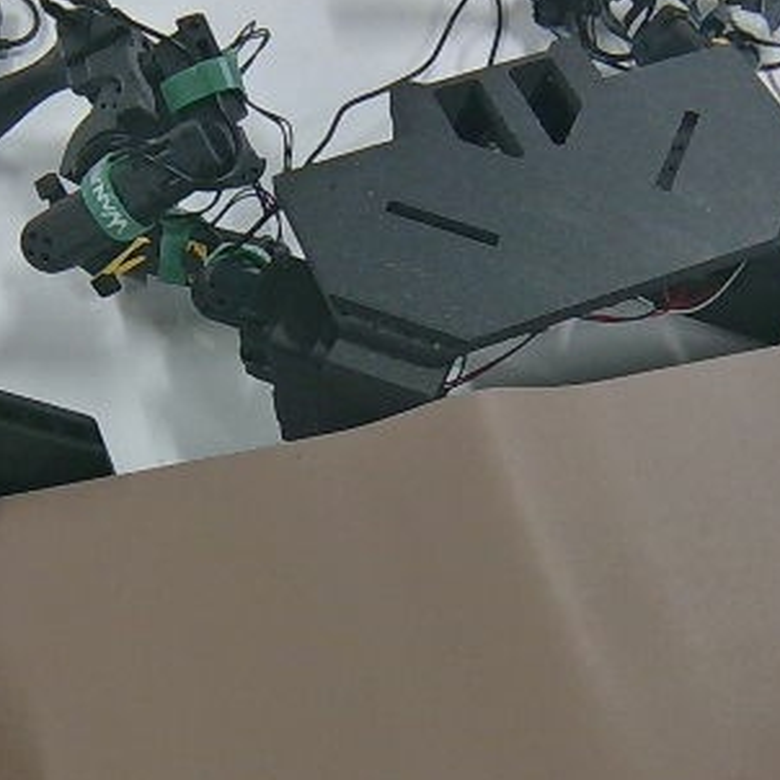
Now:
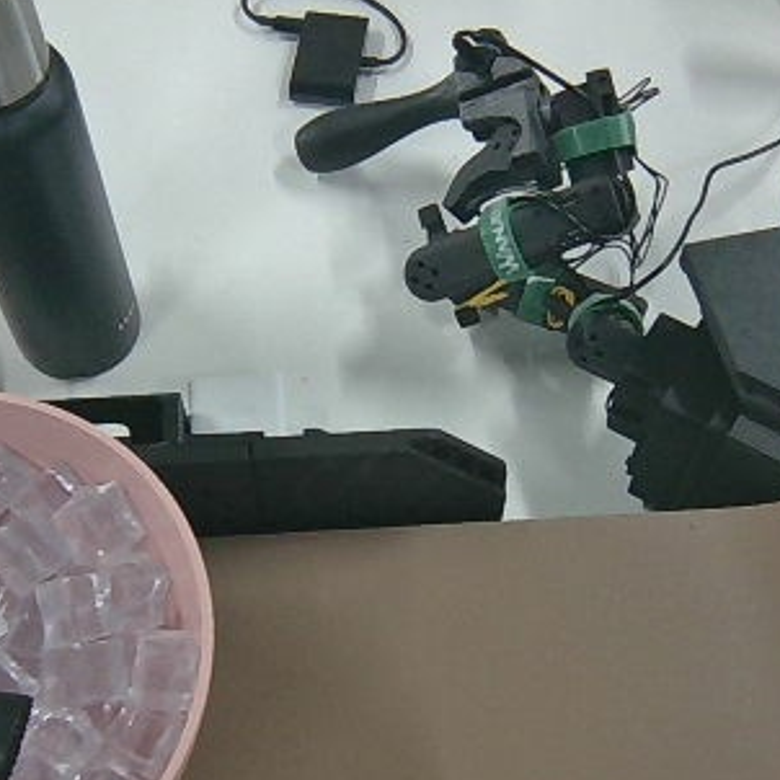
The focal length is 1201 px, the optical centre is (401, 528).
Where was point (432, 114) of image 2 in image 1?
[48, 86]
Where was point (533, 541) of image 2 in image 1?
[132, 494]
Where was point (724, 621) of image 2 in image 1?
[330, 545]
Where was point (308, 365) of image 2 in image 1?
out of view
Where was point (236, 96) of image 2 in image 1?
out of view
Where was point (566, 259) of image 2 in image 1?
[191, 211]
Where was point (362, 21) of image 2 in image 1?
out of view
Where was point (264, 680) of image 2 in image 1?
out of view
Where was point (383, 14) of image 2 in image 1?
out of view
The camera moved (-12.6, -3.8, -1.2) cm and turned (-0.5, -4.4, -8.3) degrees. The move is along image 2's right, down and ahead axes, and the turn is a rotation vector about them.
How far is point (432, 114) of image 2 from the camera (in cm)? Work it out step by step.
Same point in image 1: (48, 86)
Lens distortion: small
Corrected for the turn = (48, 86) rotated by (0.5, 4.4, 8.3) degrees = (212, 43)
Shift in x = 212 − 432 = -220 px
Pixels from centre = 212 − 401 = -189 px
Depth = (focal length × move right − pixels from centre × move ahead) ÷ shift = (1201 × (-12.6) − (-189) × (-1.2)) ÷ (-220) = (-15132.6 − 226.8) ÷ (-220) = -15359.4 ÷ (-220) = 69.8 cm
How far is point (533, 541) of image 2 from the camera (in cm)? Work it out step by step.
Same point in image 1: (132, 494)
Lens distortion: small
Corrected for the turn = (132, 494) rotated by (0.5, 4.4, 8.3) degrees = (235, 453)
Shift in x = 235 − 533 = -298 px
Pixels from centre = 235 − 401 = -166 px
Depth = (focal length × move right − pixels from centre × move ahead) ÷ shift = (1201 × (-12.6) − (-166) × (-1.2)) ÷ (-298) = (-15132.6 − 199.2) ÷ (-298) = -15331.8 ÷ (-298) = 51.4 cm
